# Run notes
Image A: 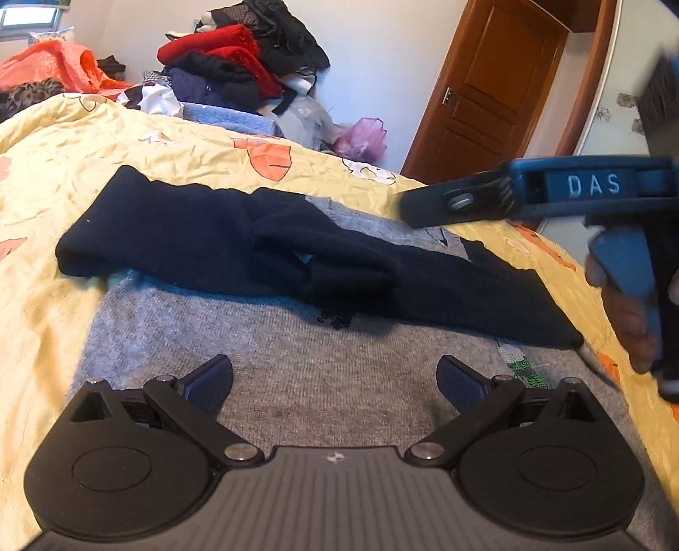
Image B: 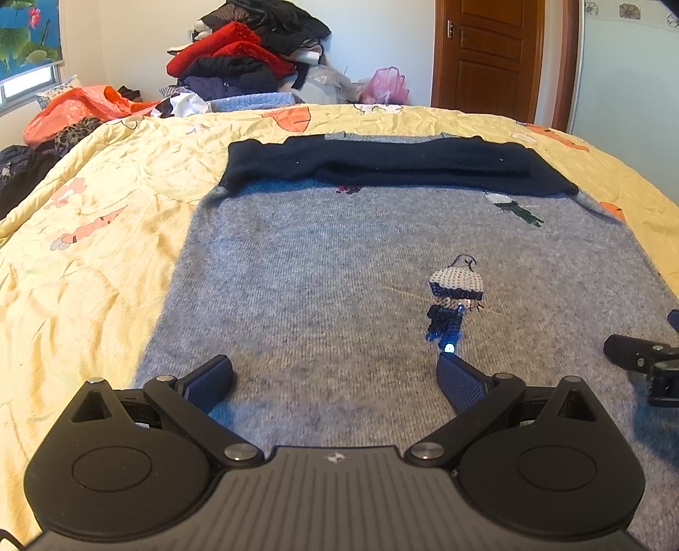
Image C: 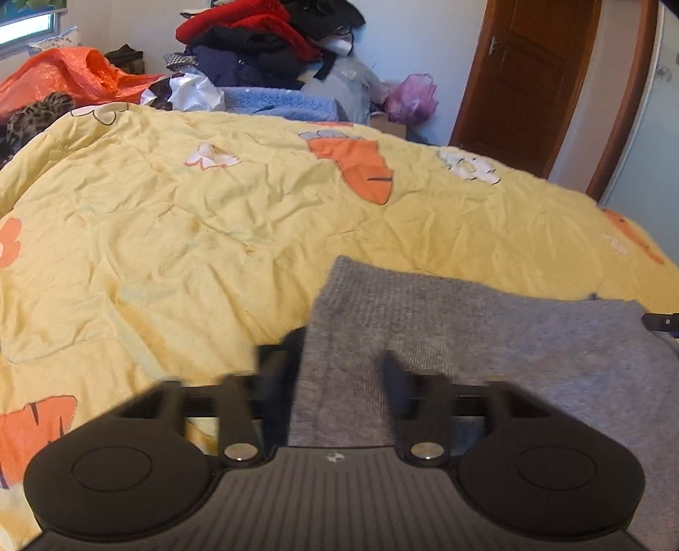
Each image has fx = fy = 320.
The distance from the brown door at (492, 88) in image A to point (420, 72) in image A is 22.1 in.
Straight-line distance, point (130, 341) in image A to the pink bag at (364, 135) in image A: 75.9 in.
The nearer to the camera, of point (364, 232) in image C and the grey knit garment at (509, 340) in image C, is the grey knit garment at (509, 340) in image C.
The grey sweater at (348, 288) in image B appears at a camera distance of 7.3 in.
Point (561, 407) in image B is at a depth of 2.7 in.
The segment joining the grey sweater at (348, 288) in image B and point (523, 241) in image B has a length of 6.0 in.
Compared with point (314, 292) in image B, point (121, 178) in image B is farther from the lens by 6.9 in.
